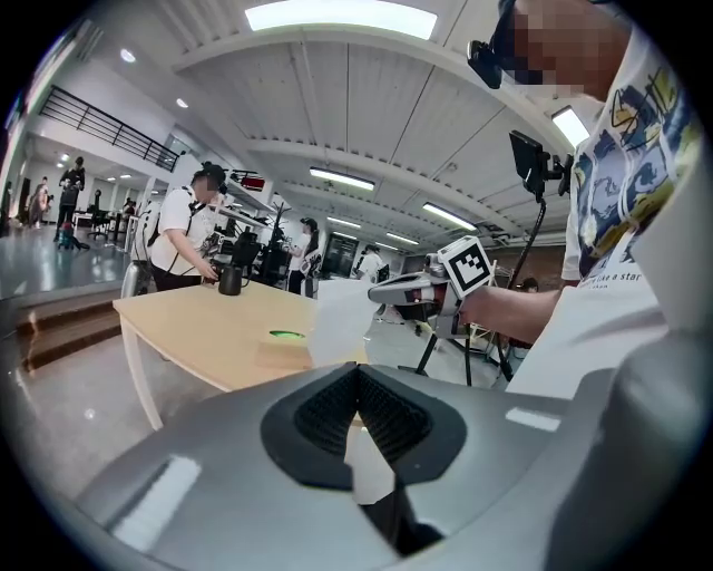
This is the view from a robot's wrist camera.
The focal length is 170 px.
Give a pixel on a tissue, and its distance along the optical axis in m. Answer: <340, 325>, 0.28 m
